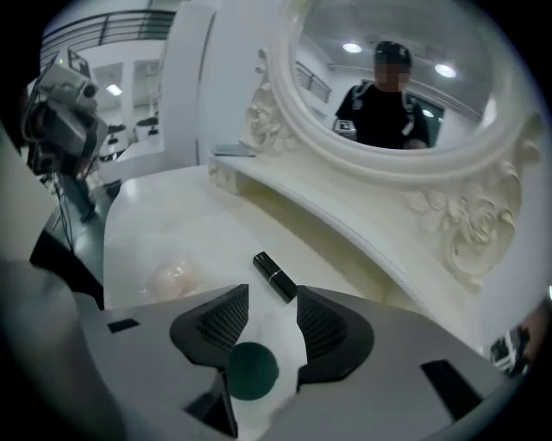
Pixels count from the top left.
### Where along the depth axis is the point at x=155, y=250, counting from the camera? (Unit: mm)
162 mm

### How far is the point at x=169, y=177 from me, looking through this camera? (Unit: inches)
14.4 in

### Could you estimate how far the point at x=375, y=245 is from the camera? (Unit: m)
0.127 m

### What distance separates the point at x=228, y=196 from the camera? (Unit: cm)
32.1 cm

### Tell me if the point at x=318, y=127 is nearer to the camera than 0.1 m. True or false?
false

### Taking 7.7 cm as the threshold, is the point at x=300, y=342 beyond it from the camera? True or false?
true

